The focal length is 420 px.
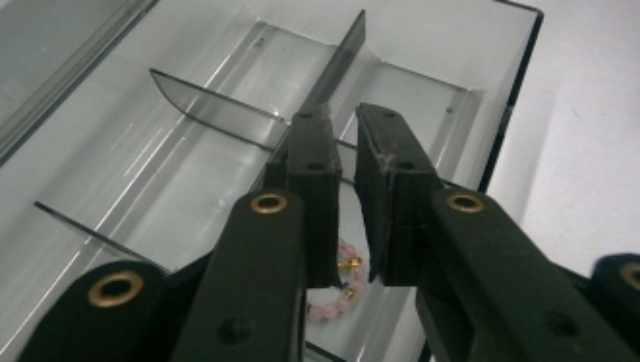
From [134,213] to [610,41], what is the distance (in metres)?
0.224

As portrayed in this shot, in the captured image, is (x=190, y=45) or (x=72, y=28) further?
(x=72, y=28)

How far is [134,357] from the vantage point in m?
0.052

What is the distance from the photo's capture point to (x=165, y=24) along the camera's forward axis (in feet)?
0.520

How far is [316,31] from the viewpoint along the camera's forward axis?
18.5 centimetres

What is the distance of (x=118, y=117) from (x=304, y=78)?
0.078 m

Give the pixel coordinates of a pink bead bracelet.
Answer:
[349,289]

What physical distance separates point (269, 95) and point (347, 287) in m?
0.088

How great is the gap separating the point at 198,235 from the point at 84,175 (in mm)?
51

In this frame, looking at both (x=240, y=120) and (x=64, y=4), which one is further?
(x=64, y=4)

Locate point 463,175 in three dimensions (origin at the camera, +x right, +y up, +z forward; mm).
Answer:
(55, 2, 162)

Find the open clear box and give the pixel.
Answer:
[453,33]

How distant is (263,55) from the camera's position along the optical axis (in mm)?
190

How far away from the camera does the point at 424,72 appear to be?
176 millimetres

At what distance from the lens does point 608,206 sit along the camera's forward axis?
155 mm

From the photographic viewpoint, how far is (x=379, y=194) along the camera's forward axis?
89 mm

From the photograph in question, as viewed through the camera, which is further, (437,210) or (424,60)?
(424,60)

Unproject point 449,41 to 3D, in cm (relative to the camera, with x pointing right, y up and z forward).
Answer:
(5.0, 5.4, 15.9)

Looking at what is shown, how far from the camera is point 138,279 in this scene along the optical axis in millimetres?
63
